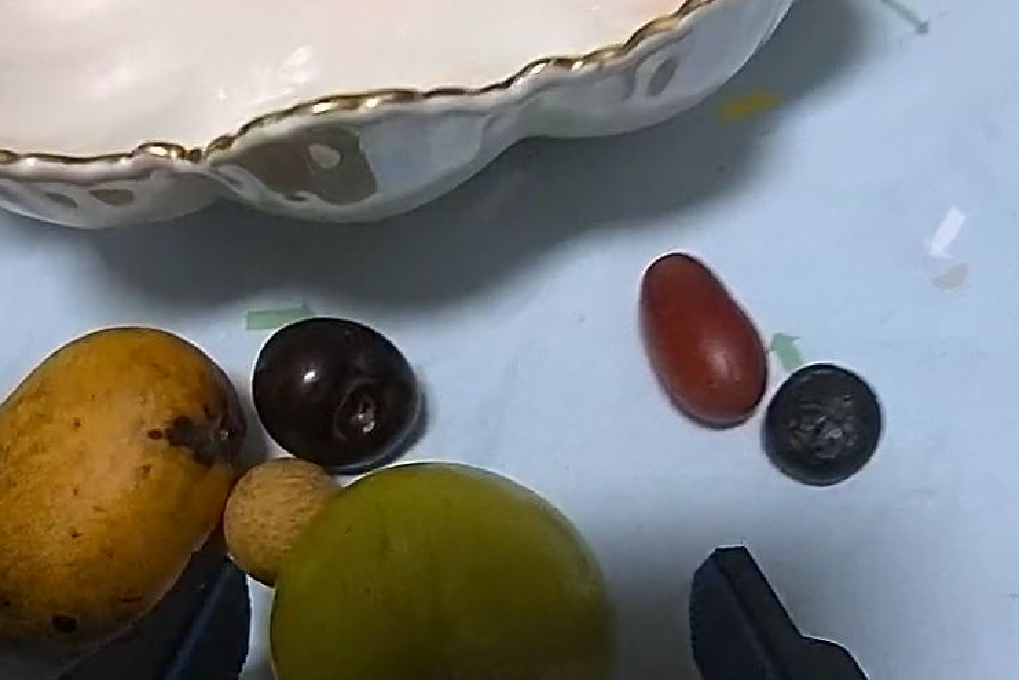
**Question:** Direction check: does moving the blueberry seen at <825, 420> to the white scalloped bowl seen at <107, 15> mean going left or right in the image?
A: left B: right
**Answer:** A

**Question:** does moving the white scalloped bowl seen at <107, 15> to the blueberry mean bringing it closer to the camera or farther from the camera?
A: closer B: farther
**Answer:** A

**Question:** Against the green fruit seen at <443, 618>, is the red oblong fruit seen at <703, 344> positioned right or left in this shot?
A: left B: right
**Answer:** B

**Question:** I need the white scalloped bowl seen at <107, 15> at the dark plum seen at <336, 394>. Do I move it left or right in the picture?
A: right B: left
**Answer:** A

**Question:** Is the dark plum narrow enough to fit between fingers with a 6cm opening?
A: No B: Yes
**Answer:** B

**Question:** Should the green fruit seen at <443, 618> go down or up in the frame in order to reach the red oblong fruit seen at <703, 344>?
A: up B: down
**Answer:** A

